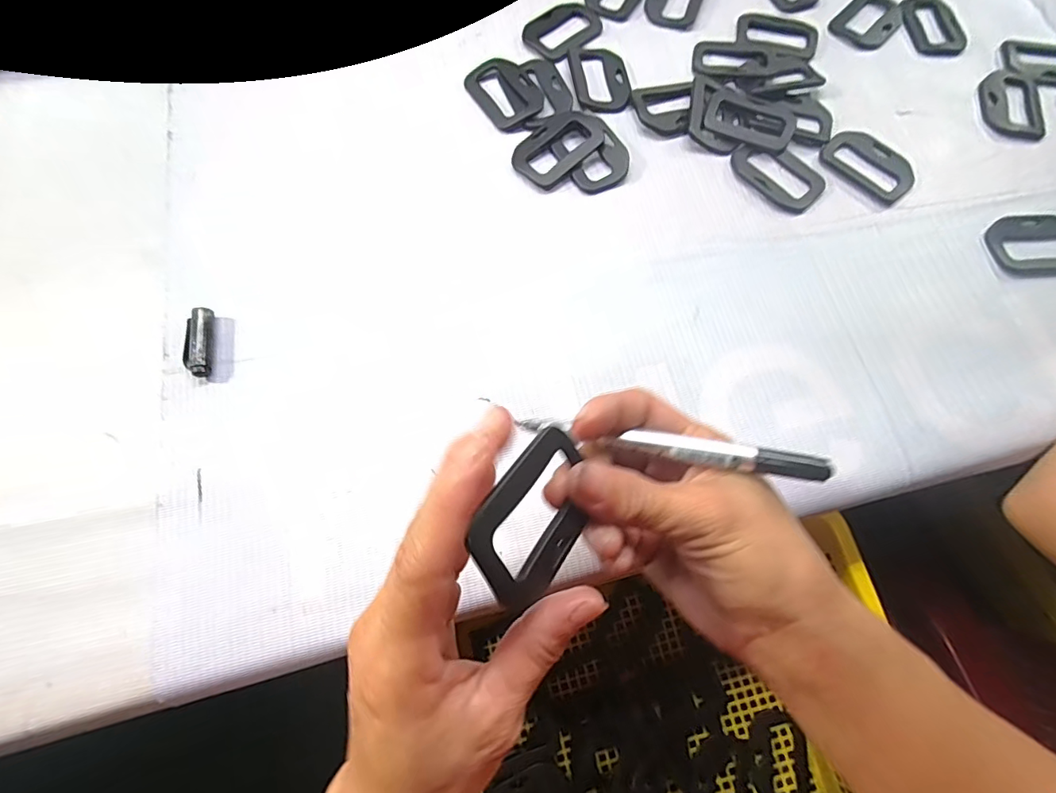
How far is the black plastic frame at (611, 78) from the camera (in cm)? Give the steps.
Endpoints: (571, 80), (629, 80)
Real size ≈ 4.2 cm
Size in the image = 629 - 571 = 58 px
Focal length ≈ 500 px
Depth = focal length · real size / size in the image = 500 · 4.2 / 58 = 36.2 cm
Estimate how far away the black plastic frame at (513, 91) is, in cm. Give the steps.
Endpoints: (480, 64), (526, 122)
Real size ≈ 5.2 cm
Size in the image = √((526 - 480)² + (122 - 64)²) = 74 px
Depth = focal length · real size / size in the image = 500 · 5.2 / 74 = 35.1 cm
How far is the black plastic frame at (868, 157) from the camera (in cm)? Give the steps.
Endpoints: (831, 137), (909, 190)
Real size ≈ 6.5 cm
Size in the image = √((909 - 831)² + (190 - 137)²) = 94 px
Depth = focal length · real size / size in the image = 500 · 6.5 / 94 = 34.6 cm
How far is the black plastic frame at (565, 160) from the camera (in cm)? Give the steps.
Endpoints: (524, 177), (593, 115)
Real size ≈ 6.2 cm
Size in the image = √((593 - 524)² + (177 - 115)²) = 93 px
Depth = focal length · real size / size in the image = 500 · 6.2 / 93 = 33.3 cm
